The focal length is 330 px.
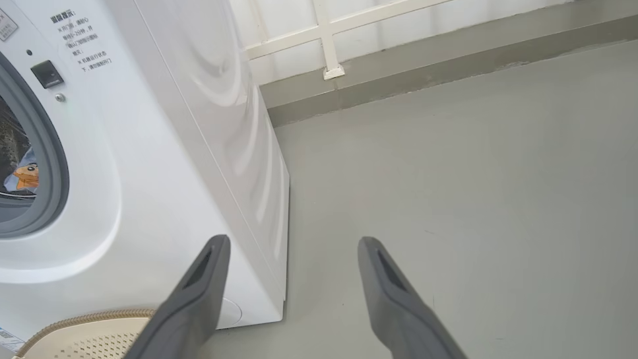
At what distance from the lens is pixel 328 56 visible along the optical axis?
3.370 feet

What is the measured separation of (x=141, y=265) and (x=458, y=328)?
0.44 m

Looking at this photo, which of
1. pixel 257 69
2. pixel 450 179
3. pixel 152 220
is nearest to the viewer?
pixel 152 220

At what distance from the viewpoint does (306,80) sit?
1099mm

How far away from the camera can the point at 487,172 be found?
2.227 ft

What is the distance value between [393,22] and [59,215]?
1.06 meters

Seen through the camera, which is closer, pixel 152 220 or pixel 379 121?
pixel 152 220

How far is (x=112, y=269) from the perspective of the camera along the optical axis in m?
0.41

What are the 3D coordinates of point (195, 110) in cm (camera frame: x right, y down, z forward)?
(-13.7, -7.7, 34.6)

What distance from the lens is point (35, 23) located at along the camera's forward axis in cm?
22.9

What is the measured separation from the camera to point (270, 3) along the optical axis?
94.9 centimetres

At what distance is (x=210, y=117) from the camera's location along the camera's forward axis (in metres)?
0.38

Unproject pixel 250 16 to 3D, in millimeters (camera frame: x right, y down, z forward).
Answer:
(-207, -491, 963)

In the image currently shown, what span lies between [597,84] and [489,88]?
0.23 metres

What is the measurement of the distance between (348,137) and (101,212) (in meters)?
0.67

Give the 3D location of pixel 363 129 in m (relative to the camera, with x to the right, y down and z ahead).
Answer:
(0.123, -0.139, 0.928)

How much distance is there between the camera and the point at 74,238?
1.283 feet

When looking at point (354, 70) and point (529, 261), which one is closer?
point (529, 261)

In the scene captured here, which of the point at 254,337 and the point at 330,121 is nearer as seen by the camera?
the point at 254,337

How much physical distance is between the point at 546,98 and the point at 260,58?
0.80 meters

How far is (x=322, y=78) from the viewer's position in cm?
107.6

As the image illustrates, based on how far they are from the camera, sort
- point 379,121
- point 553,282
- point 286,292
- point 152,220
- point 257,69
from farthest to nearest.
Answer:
point 257,69 > point 379,121 > point 286,292 > point 553,282 > point 152,220

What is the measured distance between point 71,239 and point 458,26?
119.7 centimetres
